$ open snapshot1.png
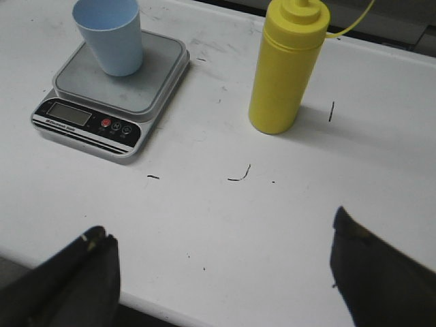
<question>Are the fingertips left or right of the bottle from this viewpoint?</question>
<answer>Left.</answer>
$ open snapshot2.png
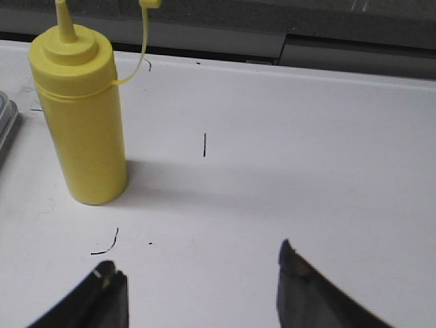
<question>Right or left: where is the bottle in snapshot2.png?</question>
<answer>Left.</answer>
